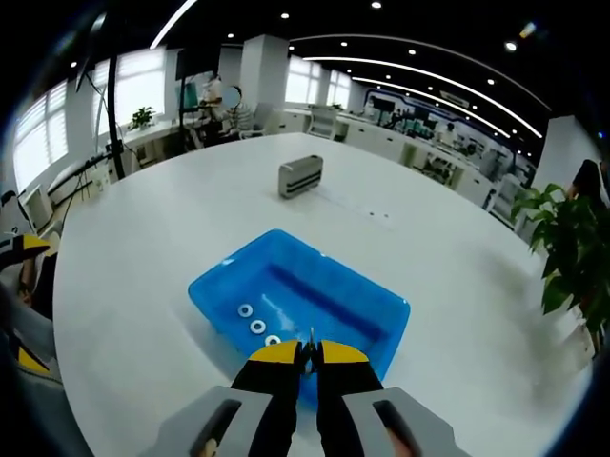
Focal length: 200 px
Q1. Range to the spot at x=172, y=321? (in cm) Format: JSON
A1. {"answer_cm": 16.8}

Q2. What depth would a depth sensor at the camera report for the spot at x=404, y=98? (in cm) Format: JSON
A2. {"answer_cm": 431.9}

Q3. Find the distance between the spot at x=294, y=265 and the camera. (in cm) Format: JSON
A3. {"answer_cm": 22.4}

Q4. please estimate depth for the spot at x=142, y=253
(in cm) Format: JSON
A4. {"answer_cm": 22.7}

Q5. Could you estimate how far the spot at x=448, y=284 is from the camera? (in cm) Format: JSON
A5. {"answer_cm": 26.1}

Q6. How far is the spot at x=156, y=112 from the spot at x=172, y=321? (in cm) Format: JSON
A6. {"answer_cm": 472.5}

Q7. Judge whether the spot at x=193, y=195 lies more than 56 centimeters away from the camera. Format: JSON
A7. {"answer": false}

